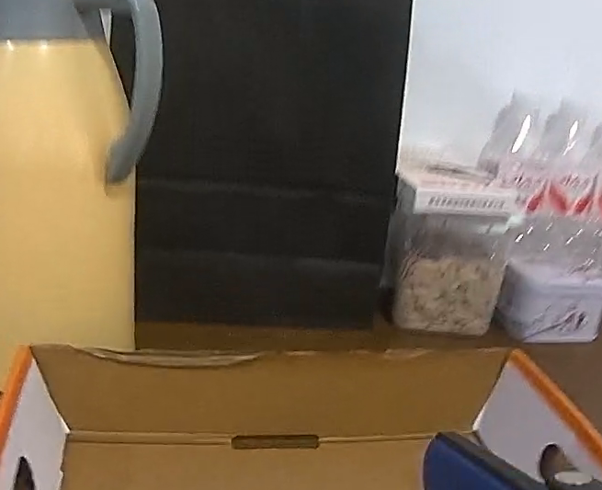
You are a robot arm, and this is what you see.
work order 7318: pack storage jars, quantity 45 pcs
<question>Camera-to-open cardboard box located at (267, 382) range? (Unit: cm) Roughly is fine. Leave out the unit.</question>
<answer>43</answer>
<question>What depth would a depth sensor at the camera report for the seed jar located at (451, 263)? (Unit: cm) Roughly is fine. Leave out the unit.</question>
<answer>62</answer>
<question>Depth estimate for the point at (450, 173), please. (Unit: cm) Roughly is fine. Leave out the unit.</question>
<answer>61</answer>
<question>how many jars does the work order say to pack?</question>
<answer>it says to pack 45 pcs.</answer>
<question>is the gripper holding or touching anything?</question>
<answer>nothing that i can see</answer>
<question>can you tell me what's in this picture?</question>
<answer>an open cardboard box with orange edges sits in front of a yellow jug with a grey handle, a black bag-like panel, a clear container of grainy stuff, a small pale tin-like box and some clear plastic bottles.</answer>
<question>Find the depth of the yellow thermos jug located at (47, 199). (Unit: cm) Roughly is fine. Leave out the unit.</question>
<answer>42</answer>
